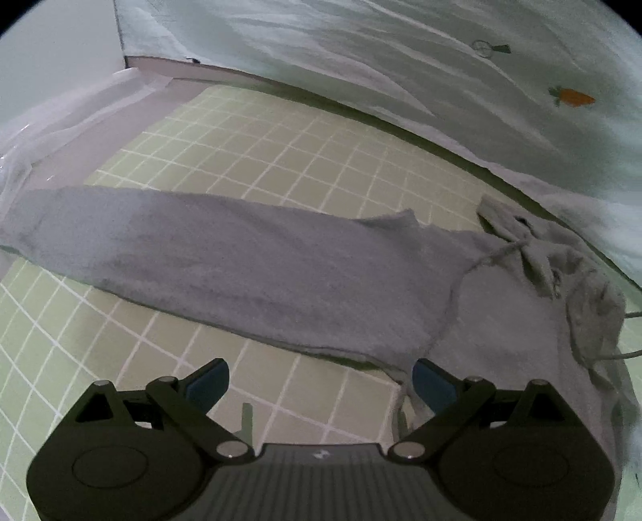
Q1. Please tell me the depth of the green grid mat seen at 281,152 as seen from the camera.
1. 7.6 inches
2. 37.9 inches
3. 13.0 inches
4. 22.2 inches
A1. 3

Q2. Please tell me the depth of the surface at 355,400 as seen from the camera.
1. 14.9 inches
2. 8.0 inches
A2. 2

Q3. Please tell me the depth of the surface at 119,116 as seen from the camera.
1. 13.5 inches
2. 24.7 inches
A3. 1

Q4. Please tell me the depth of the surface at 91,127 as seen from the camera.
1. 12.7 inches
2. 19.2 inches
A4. 1

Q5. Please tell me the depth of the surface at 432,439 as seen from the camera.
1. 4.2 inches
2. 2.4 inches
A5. 2

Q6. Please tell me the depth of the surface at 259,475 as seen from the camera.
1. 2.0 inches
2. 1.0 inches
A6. 1

